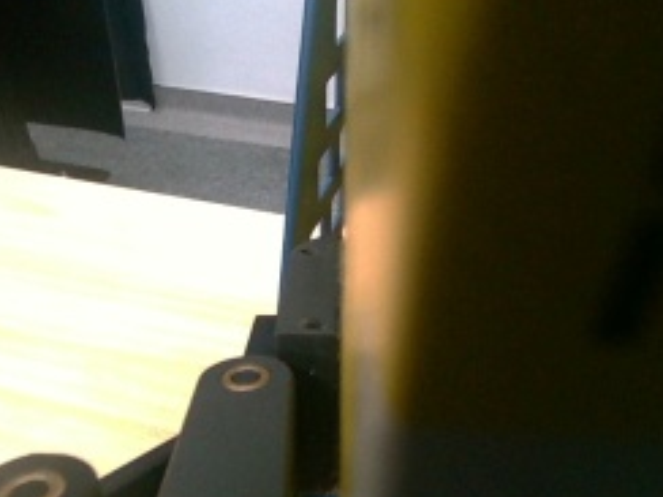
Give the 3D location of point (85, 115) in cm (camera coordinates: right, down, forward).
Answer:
(-57.0, -30.9, 138.4)

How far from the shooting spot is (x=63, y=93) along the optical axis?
4.466 feet

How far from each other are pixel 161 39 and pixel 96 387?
173.5cm

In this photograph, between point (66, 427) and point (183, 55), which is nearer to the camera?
point (66, 427)

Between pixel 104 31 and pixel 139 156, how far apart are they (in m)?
0.500

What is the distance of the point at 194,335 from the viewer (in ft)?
0.973

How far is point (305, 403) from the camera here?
0.289 feet

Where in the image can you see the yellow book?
(615,196)

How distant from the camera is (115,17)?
1723mm

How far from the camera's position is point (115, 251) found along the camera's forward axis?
1.145ft

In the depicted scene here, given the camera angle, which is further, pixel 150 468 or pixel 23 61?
pixel 23 61

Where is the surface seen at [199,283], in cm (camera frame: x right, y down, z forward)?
(-7.2, 2.0, 32.8)

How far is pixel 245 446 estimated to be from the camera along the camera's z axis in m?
0.066

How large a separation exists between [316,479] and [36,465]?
0.040m

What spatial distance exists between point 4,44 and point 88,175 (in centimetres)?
38.8

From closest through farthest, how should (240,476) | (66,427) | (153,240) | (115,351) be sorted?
(240,476) → (66,427) → (115,351) → (153,240)

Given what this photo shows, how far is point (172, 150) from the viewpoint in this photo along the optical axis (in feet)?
5.672

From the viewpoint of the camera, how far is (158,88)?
1.900 m
